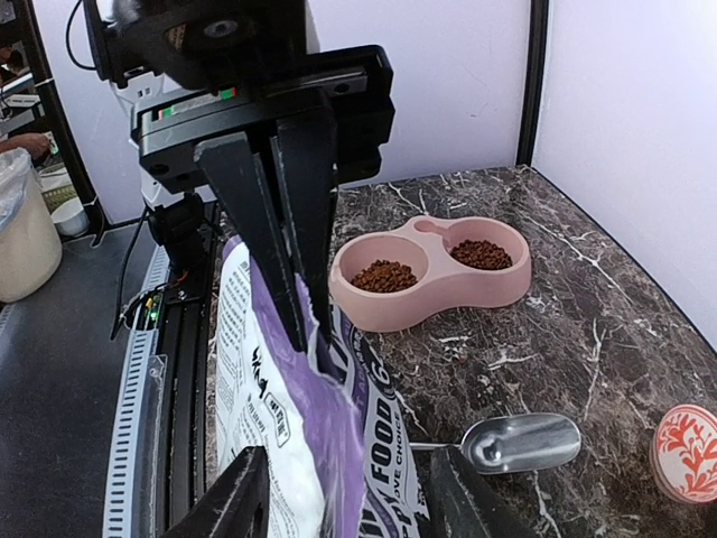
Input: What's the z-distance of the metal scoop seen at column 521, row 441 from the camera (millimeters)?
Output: 316
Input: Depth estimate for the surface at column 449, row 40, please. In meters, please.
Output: 0.667
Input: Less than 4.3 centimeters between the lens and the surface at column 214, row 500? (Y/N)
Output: N
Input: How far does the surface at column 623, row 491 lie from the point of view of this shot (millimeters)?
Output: 286
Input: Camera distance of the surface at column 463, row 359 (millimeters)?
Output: 446
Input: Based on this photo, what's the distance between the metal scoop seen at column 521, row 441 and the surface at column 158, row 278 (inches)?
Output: 23.0
